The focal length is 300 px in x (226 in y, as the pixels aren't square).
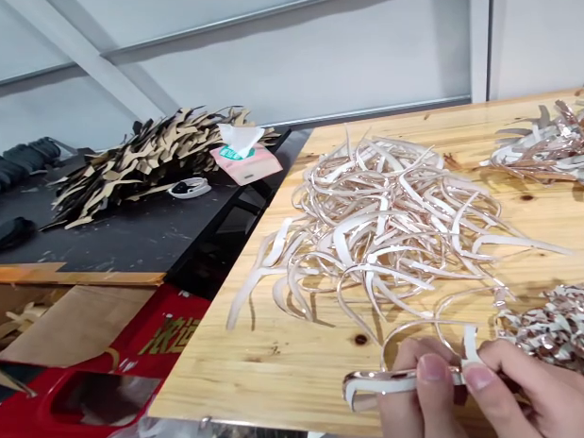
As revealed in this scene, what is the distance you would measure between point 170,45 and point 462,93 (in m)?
0.714

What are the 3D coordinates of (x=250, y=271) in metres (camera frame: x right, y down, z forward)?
(-0.051, 0.099, 0.450)

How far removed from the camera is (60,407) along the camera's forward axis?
131.2 cm

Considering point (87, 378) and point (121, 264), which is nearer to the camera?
point (121, 264)

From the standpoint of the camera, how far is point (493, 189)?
1.263ft

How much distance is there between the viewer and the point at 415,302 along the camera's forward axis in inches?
12.10

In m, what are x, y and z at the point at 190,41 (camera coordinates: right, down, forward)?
(-0.222, -0.557, 0.806)

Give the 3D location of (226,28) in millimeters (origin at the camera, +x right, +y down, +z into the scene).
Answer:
(-137, -579, 758)

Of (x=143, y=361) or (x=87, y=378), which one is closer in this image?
(x=143, y=361)

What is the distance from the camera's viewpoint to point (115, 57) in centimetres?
88.5

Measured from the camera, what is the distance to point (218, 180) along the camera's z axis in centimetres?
70.9

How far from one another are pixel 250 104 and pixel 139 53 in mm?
289

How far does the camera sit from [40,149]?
4.207ft

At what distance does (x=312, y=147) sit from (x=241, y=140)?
16.3 centimetres

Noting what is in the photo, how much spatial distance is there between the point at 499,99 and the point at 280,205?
608 millimetres

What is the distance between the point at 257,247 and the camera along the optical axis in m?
0.492

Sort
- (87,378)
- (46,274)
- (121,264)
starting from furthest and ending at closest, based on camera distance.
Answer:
(87,378), (46,274), (121,264)

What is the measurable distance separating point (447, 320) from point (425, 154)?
27.8 centimetres

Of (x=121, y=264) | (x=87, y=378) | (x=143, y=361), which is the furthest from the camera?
(x=87, y=378)

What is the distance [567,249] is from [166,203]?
712 millimetres

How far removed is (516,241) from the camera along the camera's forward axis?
11.79 inches

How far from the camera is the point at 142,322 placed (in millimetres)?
732
